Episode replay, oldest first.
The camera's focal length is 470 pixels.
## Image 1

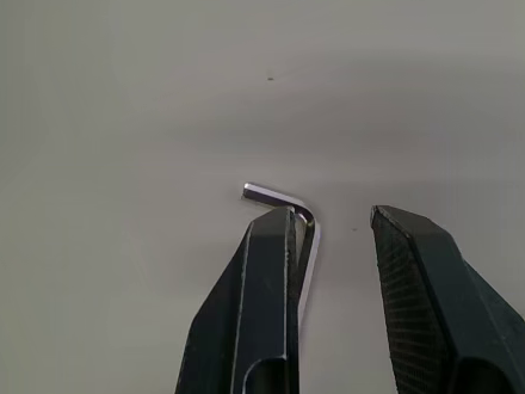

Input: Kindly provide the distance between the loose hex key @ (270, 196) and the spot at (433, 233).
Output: roughly 8.4 cm
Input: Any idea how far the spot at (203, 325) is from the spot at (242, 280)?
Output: roughly 0.9 cm
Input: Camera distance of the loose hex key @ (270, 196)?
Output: roughly 15.6 cm
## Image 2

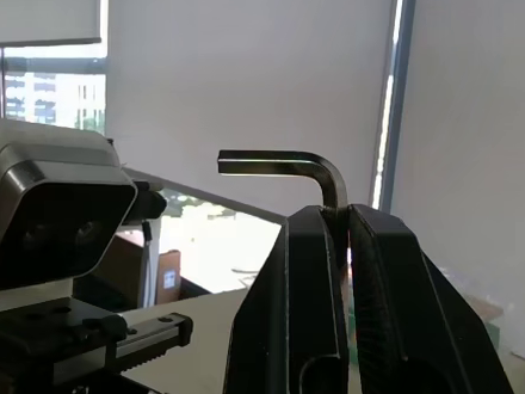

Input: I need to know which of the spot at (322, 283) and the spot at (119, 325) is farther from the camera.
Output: the spot at (119, 325)
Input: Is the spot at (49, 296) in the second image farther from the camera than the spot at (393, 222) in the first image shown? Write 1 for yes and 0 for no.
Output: 1
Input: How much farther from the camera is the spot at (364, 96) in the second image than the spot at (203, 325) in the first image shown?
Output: 75.3 cm
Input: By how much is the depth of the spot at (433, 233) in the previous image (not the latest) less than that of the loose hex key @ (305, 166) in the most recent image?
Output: 3.0 cm
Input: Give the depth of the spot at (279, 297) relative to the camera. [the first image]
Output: roughly 6.5 cm
